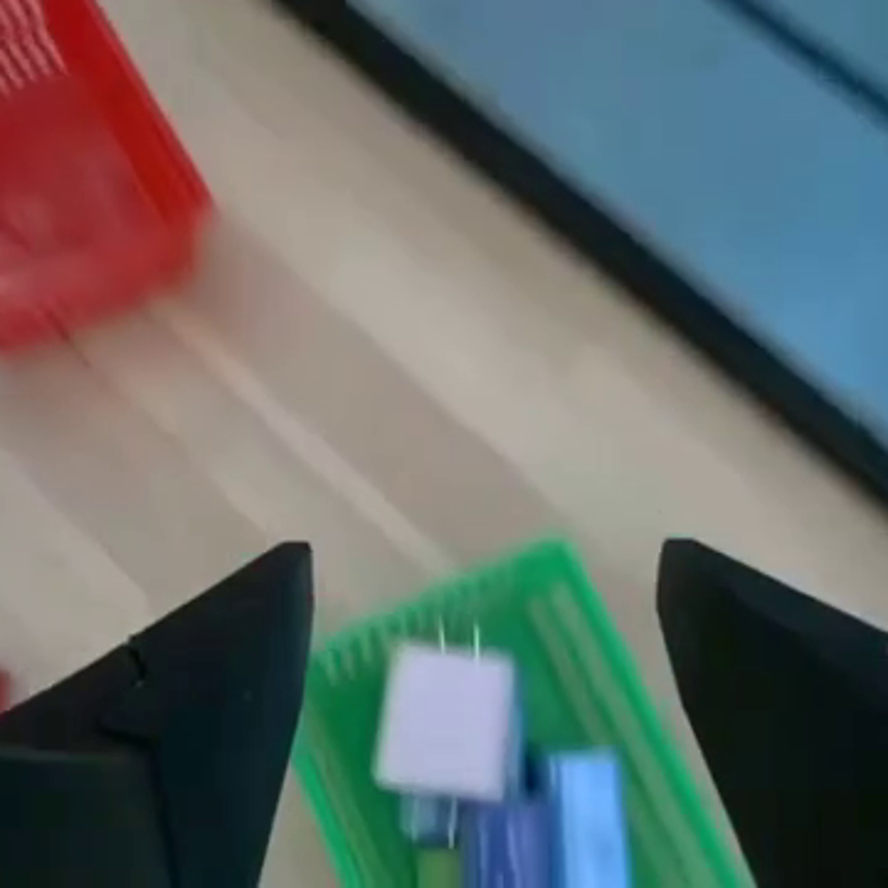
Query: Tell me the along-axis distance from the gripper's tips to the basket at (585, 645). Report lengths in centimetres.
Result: ~14 cm
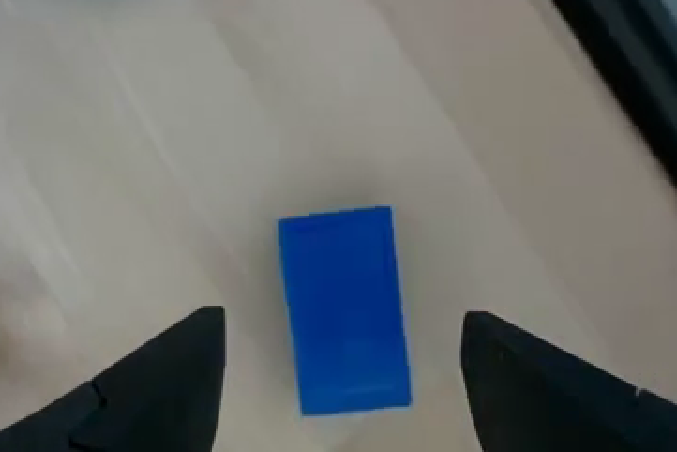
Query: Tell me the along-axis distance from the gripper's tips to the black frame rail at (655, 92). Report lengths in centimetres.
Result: ~10 cm
